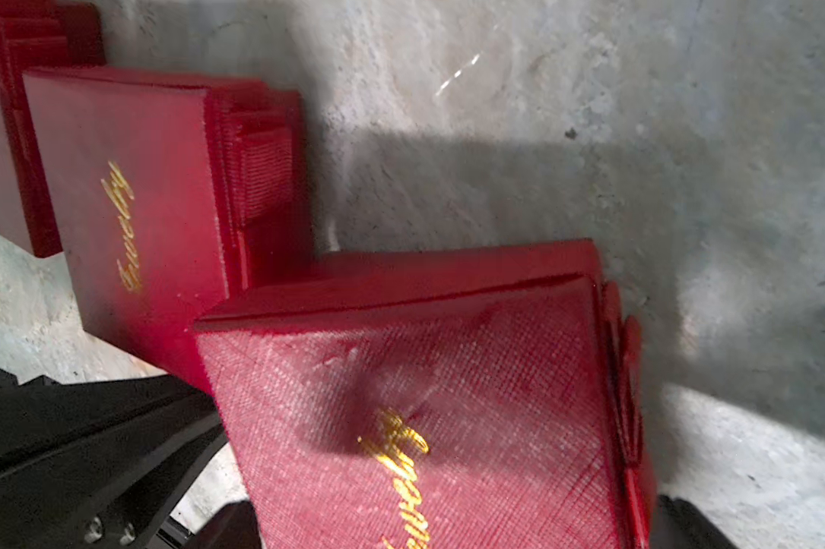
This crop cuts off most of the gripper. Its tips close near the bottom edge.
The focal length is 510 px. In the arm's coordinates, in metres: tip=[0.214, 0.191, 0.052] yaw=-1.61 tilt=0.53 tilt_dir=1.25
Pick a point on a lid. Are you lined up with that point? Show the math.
Lid: at (490, 500)
Where the gripper would land: (477, 486)
Offset right in the image: about 0.002 m
Offset up in the image: about -0.003 m
Image right, in the arm's axes = (cos(yaw), sin(yaw)) = (cos(-1.61), sin(-1.61)) = (-0.039, -0.999)
Image up, in the arm's axes = (-sin(yaw), cos(yaw)) = (0.999, -0.039)
Move = offset right * image right + offset up * image up = 0.002 * (-0.039, -0.999) + (-0.003) * (0.999, -0.039) = (-0.003, -0.002) m
Target = tip + move = (0.214, 0.191) + (-0.003, -0.002) = (0.211, 0.189) m
Length of the move = sqrt((-0.003)^2 + (-0.002)^2) = 0.004 m
Lined up (within 0.02 m)? 0.004 < 0.02, so yes
